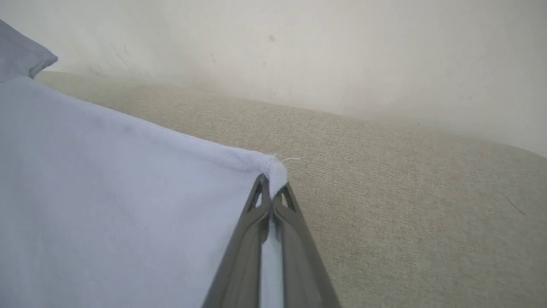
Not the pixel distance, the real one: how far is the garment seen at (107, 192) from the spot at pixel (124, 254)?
2.8 in.
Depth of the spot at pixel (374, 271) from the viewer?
6.6 in.
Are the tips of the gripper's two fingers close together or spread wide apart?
The tips of the two fingers are close together.
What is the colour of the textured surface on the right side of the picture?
Greyish beige
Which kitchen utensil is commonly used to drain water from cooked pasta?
A colander
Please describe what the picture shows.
The picture shows a gripper with two dark fingers at the edge of a pale fabric, with a textured greyish-beige surface and a whitish background behind it.
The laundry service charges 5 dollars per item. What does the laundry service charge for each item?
5 dollars
